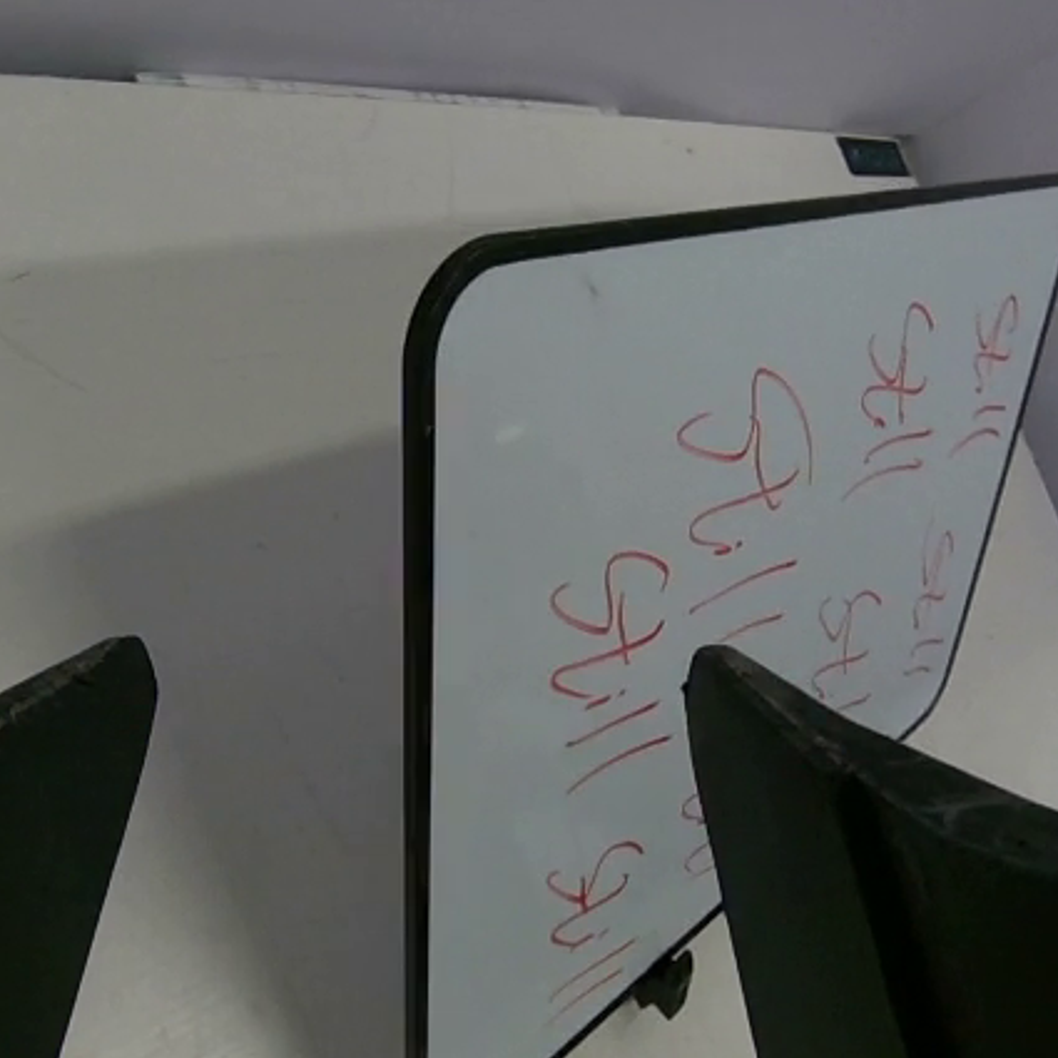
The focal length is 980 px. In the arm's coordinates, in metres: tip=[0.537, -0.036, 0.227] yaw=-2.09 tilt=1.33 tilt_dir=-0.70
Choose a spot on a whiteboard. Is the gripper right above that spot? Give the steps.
Whiteboard: at (693, 431)
Going straight down, the gripper lands at: (51, 809)
Offset right in the picture ≈ 0.121 m
Offset up in the picture ≈ 0.099 m
Picture right, in the arm's axes = (cos(yaw), sin(yaw)) = (cos(-2.09), sin(-2.09)) = (-0.496, -0.868)
Picture up, in the arm's axes = (-sin(yaw), cos(yaw)) = (0.868, -0.496)
Move = offset right × picture right + offset up × picture up = 0.121 × (-0.496, -0.868) + 0.099 × (0.868, -0.496) = (0.026, -0.154) m
Goal = tip + move = (0.537, -0.036) + (0.026, -0.154) = (0.563, -0.190) m
Distance to move = √(0.026² + (-0.154)²) = 0.156 m
Lined up (within 0.02 m)? 0.156 ≥ 0.02, so no
